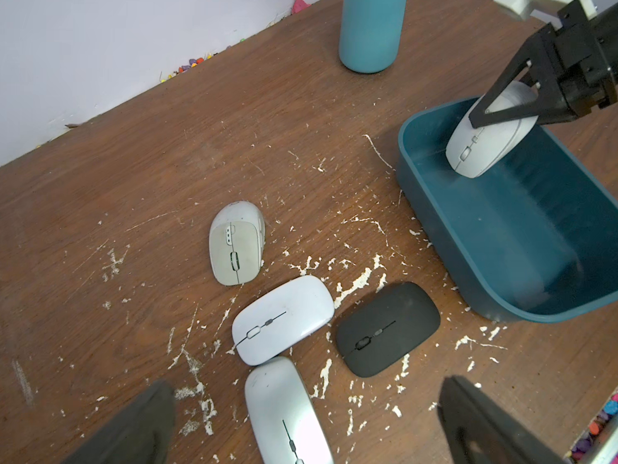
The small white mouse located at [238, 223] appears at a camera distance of 32.0 cm.
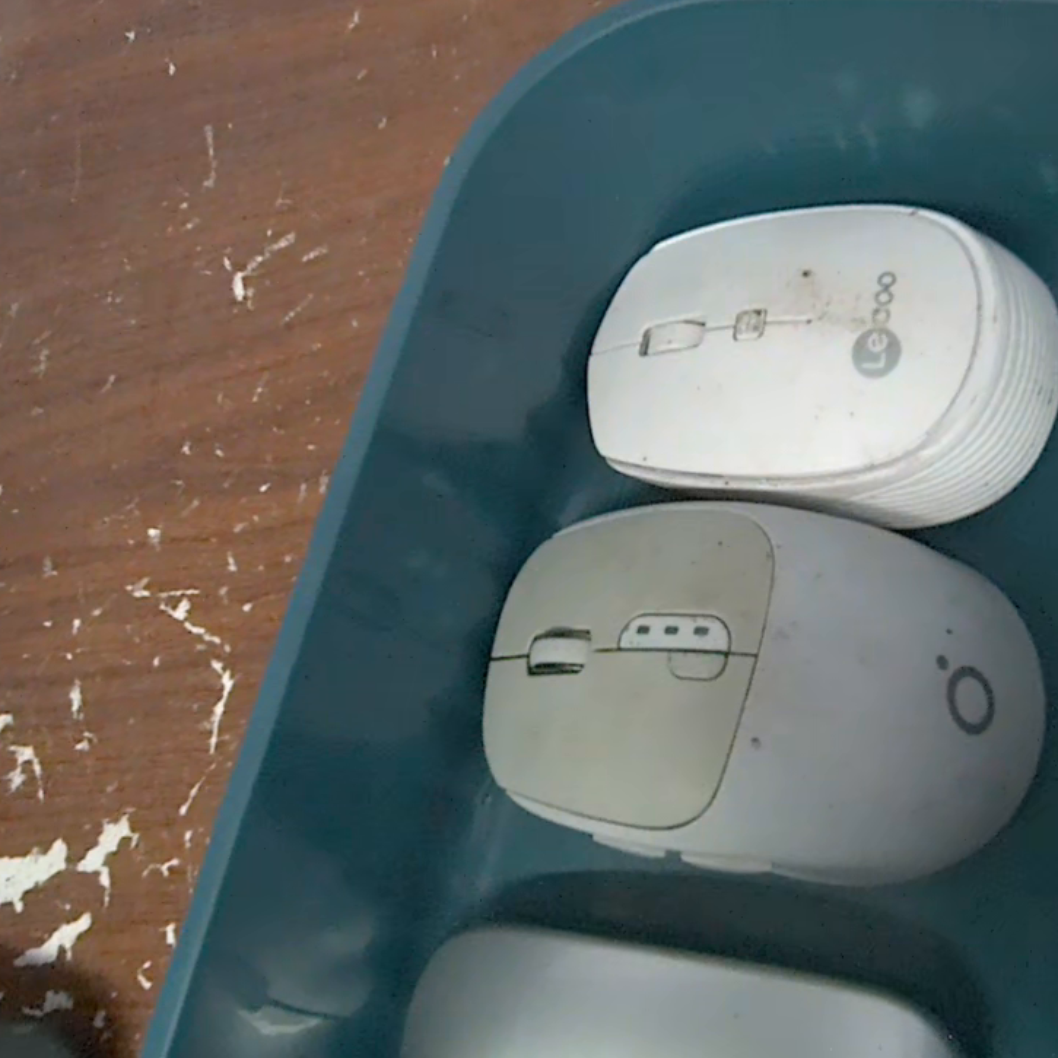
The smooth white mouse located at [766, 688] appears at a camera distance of 16.5 cm.
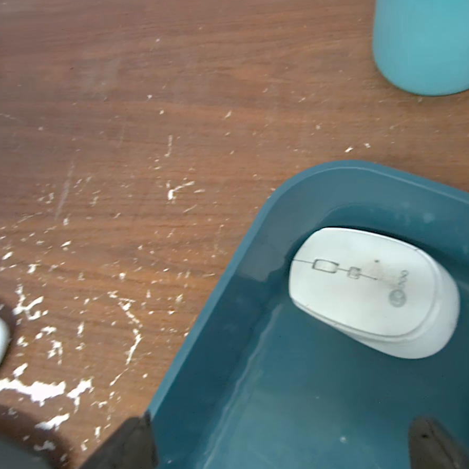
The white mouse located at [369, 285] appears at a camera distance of 19.6 cm.
